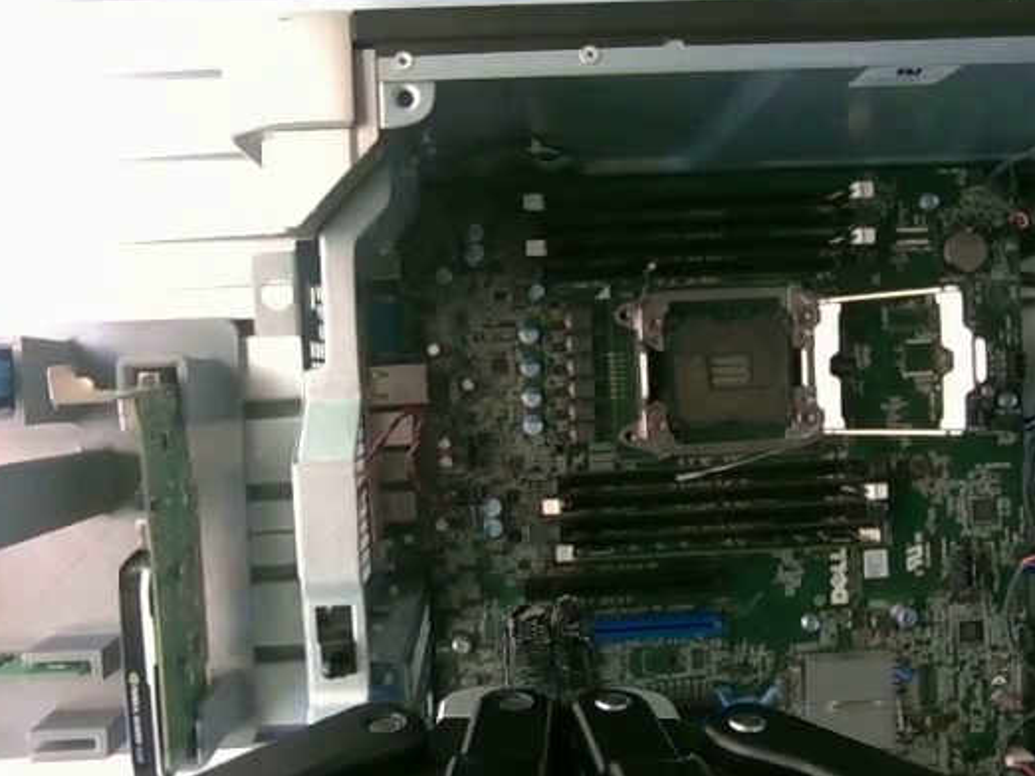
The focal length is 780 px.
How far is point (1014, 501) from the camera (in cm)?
37.0
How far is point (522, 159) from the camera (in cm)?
31.9
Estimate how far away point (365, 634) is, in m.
0.213
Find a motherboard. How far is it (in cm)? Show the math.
Pixel: (694, 429)
Endpoints: (378, 480), (1017, 475)
Size in the image = √((1017 − 378)² + (480 − 475)²) = 639 px
Physical size ≈ 30.1 cm
Distance = focal length × physical size ÷ size in the image = 780 × 30.1 ÷ 639 = 36.7 cm
